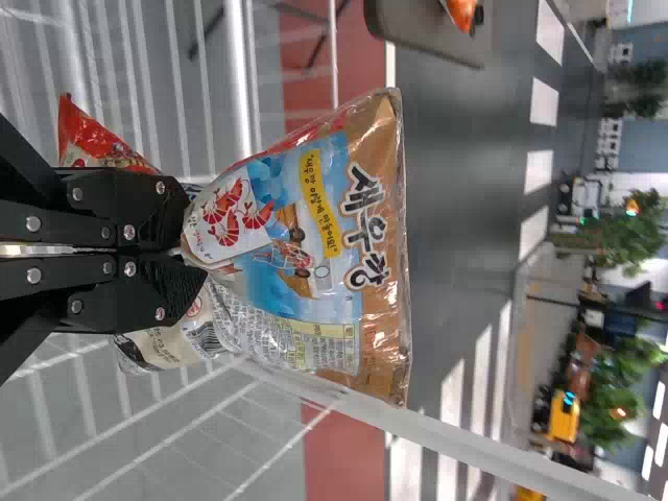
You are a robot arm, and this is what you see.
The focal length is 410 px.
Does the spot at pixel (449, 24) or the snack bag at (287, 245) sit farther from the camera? The spot at pixel (449, 24)
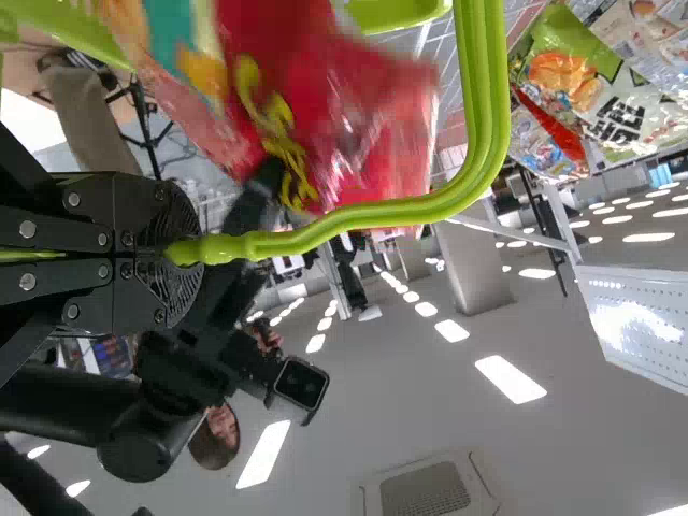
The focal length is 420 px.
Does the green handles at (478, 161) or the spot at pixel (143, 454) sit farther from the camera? The spot at pixel (143, 454)
